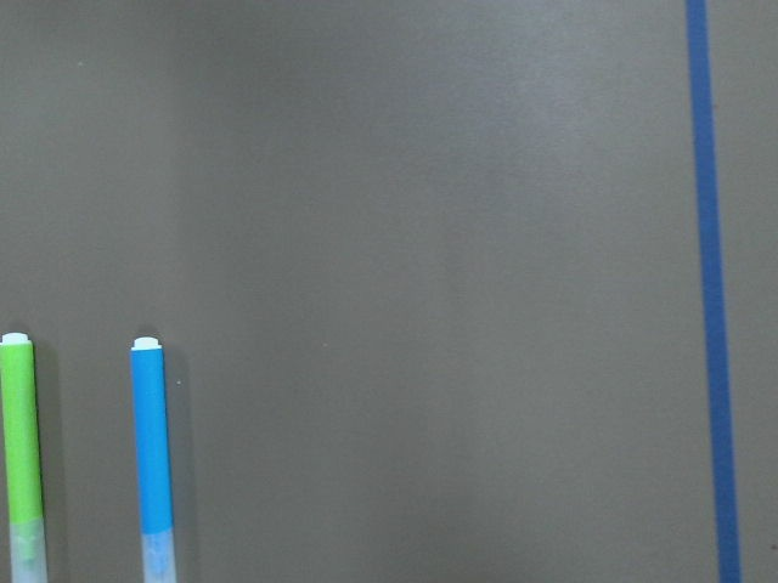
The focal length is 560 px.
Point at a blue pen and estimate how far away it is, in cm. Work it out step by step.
Pixel: (147, 361)
Opposite edges: (138, 461), (168, 459)
Apparent size = √((168 − 138)² + (461 − 459)²) = 30 px
Physical size ≈ 1.4 cm
Depth = focal length × physical size ÷ apparent size = 560 × 1.4 ÷ 30 = 26.1 cm
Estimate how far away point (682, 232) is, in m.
0.278
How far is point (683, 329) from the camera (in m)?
0.275
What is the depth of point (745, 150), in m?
0.278
